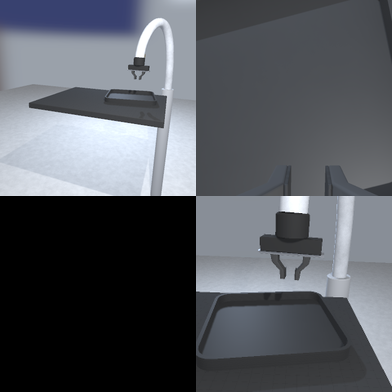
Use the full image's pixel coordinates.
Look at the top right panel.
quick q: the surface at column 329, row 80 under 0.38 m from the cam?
Yes.
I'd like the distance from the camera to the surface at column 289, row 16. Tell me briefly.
About 0.236 m from the camera.
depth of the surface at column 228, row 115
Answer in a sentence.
The depth is 0.260 m.
